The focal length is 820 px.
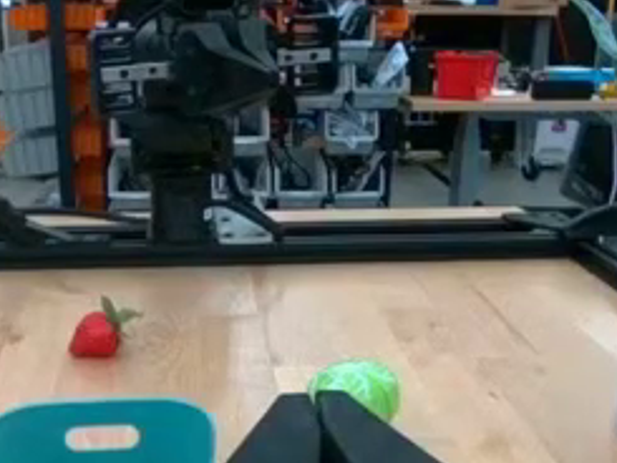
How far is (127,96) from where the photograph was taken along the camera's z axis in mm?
557

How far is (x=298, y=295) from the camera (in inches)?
26.14

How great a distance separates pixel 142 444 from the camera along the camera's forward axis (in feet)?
1.212

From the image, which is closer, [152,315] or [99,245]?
[152,315]

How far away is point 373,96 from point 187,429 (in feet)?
6.364

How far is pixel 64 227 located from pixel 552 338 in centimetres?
44.0

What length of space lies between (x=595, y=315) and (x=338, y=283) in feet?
0.658

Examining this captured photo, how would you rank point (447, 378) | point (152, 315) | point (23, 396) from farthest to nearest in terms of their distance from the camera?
point (152, 315), point (447, 378), point (23, 396)

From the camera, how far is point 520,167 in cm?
386.4

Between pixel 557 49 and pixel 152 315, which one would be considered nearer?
pixel 152 315

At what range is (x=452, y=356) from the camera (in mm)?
564

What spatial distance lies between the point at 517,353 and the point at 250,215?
0.295 m

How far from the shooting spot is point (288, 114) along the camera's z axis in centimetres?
228.9

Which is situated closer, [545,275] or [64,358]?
[64,358]

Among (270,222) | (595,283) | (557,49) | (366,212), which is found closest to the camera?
(595,283)

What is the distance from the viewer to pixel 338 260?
74.4 centimetres

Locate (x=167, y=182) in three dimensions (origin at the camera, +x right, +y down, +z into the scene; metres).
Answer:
(-0.126, -0.043, 0.716)

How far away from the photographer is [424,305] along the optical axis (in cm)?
64.8

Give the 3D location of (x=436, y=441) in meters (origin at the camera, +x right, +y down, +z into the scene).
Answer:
(0.071, 0.118, 0.459)

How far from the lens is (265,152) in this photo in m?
2.298

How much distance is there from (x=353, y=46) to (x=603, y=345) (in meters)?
1.741

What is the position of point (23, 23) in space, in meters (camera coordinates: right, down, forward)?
(-0.917, -0.666, 2.588)

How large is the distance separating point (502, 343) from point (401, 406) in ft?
0.400
